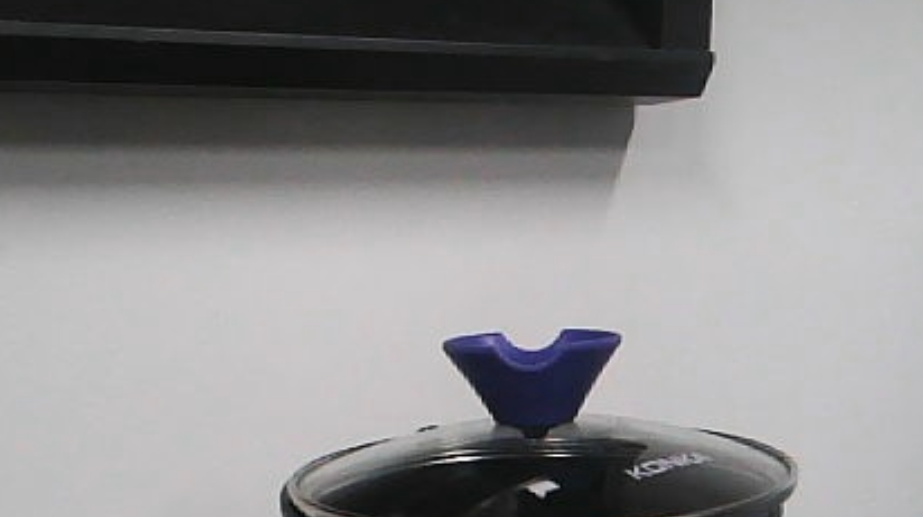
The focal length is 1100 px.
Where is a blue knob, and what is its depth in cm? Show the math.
Position in the image: (532, 392)
Edges: (532, 349), (536, 432)
Span in the image = √((536 - 532)² + (432 - 349)²) = 83 px
Physical span ≈ 2.8 cm
Depth = focal length · physical span / span in the image = 1100 · 2.8 / 83 = 37.1 cm
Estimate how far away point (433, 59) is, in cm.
56.2
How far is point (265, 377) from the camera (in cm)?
59.9
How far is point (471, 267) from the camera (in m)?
0.651
